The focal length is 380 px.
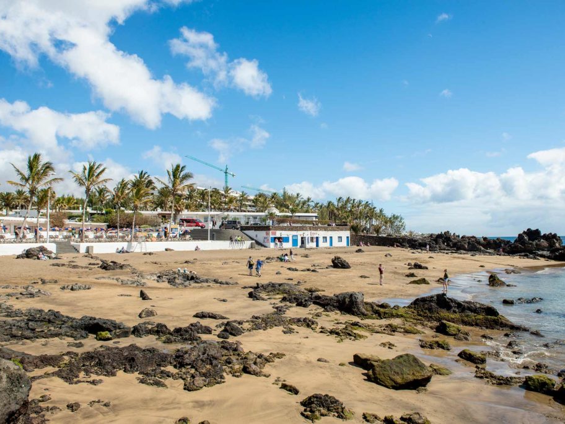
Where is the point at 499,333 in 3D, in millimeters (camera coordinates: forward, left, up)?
(18972, -11084, -6194)

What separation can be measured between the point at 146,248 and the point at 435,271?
127 ft

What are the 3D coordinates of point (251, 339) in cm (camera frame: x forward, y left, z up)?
(1515, 122, -511)

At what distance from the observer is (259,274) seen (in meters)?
33.9

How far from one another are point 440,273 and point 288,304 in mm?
27462

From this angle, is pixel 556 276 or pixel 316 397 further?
pixel 556 276

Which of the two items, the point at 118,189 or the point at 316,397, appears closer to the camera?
the point at 316,397

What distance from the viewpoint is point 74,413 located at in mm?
8371

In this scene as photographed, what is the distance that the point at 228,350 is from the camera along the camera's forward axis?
13.2 metres

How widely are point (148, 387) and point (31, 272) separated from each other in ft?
87.4

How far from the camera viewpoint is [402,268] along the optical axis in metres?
46.0

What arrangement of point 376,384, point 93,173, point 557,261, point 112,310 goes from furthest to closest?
point 557,261, point 93,173, point 112,310, point 376,384

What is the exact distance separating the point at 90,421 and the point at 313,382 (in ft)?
19.6

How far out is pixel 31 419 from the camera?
7787mm

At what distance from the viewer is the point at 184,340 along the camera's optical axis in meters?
14.2

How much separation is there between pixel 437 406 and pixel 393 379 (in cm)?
146

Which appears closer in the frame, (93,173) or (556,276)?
(556,276)

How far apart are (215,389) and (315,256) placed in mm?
44915

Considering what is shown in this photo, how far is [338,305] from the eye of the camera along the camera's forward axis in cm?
2189

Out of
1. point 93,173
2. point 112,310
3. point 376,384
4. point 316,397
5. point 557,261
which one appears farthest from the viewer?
point 557,261

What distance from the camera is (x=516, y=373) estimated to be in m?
13.5

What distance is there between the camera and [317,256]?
55.8 m

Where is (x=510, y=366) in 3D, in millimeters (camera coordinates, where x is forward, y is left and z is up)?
(14252, -8737, -5917)
